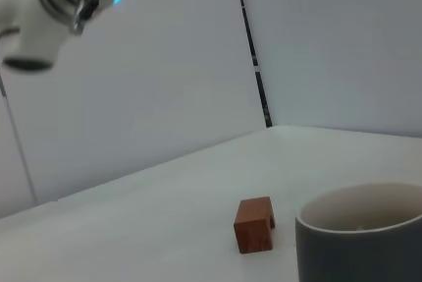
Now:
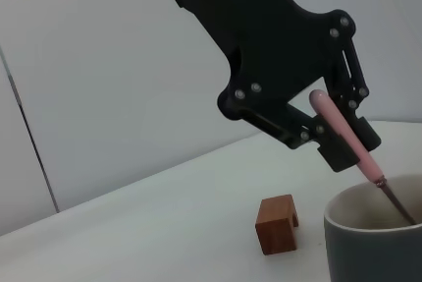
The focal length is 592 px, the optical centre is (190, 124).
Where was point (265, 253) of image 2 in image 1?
[241, 251]
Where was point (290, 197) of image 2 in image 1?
[268, 199]
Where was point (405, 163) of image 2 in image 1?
[379, 172]
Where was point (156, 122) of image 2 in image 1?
[141, 120]
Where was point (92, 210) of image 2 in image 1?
[74, 204]
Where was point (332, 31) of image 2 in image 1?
moved
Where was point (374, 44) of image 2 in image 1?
[356, 56]
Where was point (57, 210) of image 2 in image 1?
[37, 203]
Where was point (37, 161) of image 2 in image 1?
[21, 153]
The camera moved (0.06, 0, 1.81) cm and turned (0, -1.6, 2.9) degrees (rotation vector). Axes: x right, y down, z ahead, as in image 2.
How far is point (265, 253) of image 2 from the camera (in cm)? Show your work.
Match in image 1: (241, 251)
Lens distortion: small
With the camera's turn undone = (241, 251) rotated by (0, 1.6, -2.9) degrees = (264, 248)
Disparity in y = 248 - 253 = -5 px, too small to triangulate
Depth ~ 50.8 cm
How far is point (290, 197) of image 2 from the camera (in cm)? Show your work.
Match in image 1: (268, 199)
Lens distortion: small
With the camera's turn undone = (268, 199) rotated by (0, 1.6, -2.9) degrees = (289, 195)
Disparity in y = 195 - 197 = -2 px, too small to triangulate
Depth ~ 54.6 cm
